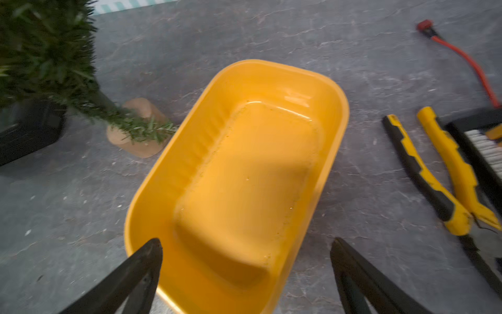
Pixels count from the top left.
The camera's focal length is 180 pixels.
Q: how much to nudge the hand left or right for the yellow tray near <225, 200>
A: left: 29 millimeters
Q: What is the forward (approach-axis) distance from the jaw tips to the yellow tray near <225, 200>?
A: 115 millimeters
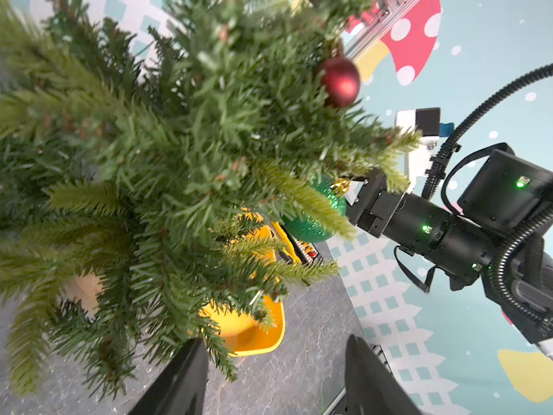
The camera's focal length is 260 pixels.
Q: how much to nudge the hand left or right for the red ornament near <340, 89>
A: right: 37 millimeters
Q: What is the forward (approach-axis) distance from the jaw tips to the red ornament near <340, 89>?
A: 94 millimeters
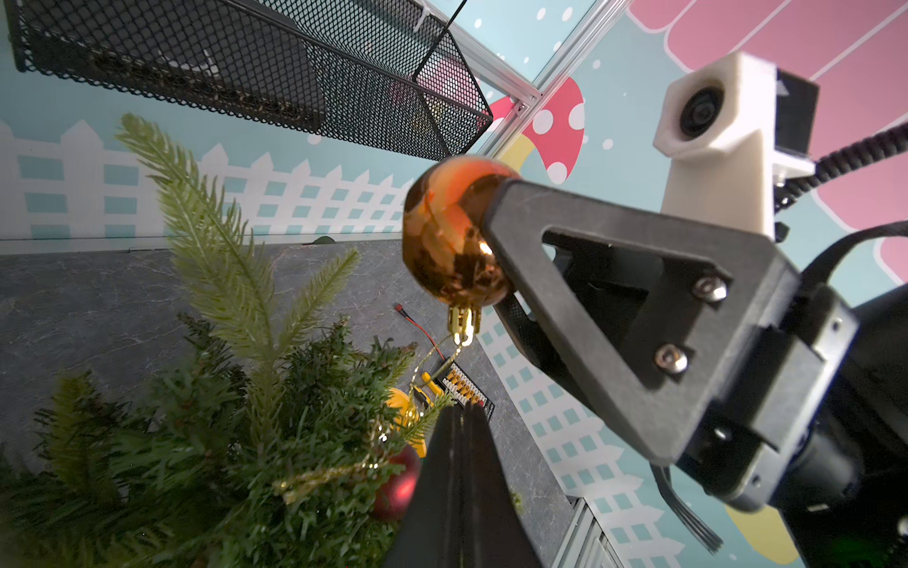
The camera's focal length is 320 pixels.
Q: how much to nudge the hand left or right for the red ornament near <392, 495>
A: left: 25 millimeters
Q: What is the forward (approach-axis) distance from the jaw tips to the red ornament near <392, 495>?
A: 11 millimeters
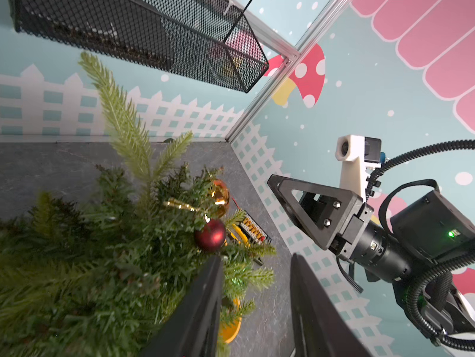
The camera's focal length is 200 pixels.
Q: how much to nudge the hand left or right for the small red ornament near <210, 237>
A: left: 34 millimeters
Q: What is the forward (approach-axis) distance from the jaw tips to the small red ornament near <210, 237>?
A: 58 millimeters
